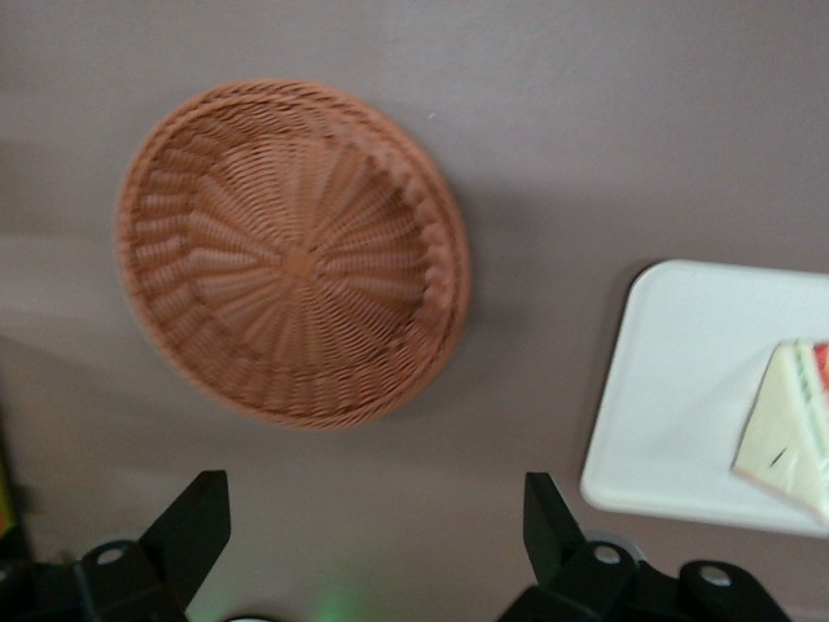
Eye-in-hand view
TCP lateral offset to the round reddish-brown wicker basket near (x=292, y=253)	98 millimeters to the left.
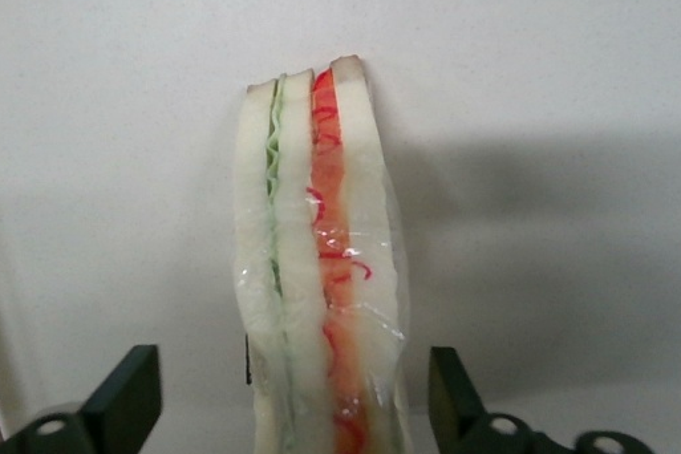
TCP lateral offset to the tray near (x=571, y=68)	98 millimeters to the right.
